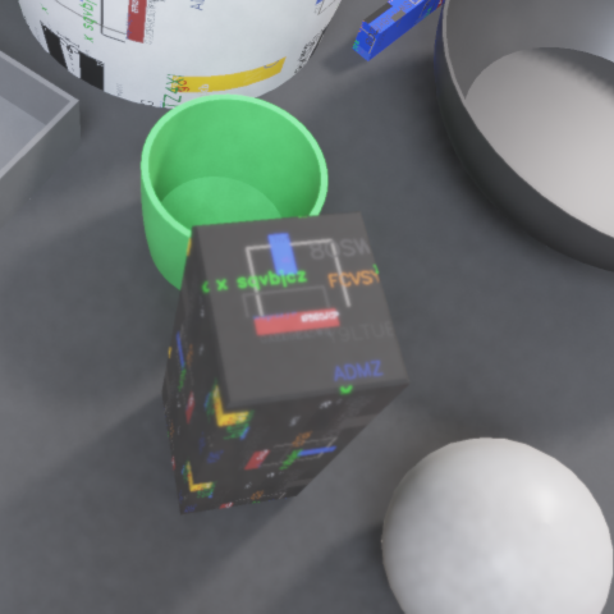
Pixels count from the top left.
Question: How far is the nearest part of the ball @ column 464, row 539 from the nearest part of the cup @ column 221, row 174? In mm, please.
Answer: 69mm

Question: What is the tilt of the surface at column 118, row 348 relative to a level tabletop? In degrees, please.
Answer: 0 degrees

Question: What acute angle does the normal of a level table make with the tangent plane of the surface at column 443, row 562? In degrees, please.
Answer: 40 degrees

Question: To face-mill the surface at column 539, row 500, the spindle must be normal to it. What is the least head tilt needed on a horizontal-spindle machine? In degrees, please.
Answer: 79 degrees

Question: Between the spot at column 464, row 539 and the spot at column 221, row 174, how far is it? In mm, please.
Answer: 146mm

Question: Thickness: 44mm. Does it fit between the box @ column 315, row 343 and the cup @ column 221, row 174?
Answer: No

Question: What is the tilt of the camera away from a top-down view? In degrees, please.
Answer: 29 degrees

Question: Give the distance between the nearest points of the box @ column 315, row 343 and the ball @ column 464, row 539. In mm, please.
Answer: 21mm

